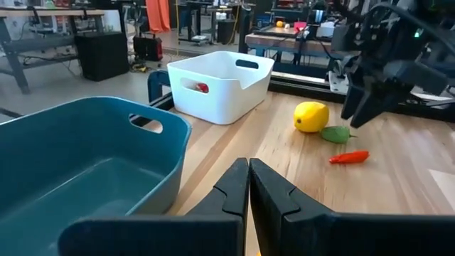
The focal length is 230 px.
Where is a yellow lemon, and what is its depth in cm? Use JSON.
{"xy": [311, 111], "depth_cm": 35.8}
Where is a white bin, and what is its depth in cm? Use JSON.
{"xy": [237, 84], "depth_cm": 35.8}
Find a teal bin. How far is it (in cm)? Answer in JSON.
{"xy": [89, 166], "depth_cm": 26.2}
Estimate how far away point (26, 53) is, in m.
2.981
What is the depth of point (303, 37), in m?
1.416
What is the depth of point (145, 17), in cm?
466.8
